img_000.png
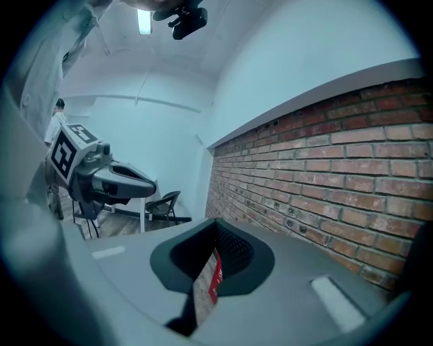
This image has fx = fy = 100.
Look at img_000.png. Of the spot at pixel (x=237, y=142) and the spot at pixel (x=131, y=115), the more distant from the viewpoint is the spot at pixel (x=131, y=115).
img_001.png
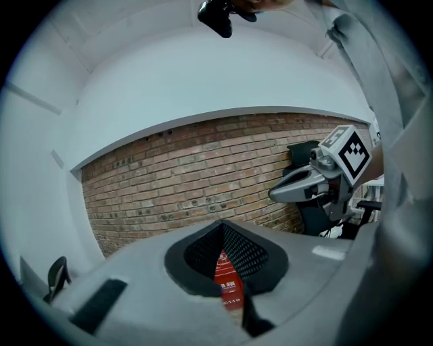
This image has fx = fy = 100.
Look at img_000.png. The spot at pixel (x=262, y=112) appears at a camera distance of 2 feet.
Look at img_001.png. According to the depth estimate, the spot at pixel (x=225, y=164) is 2 feet from the camera.
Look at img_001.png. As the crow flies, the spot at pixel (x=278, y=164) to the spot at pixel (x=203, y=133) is 2 feet.
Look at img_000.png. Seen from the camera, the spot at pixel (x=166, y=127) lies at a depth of 5 feet.
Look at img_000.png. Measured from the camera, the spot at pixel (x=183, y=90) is 5 feet away.
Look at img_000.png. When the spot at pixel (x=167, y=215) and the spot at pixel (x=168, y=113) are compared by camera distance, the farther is the spot at pixel (x=168, y=113).
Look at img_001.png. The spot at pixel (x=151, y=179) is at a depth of 2 feet.
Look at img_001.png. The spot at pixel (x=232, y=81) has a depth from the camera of 2 feet.
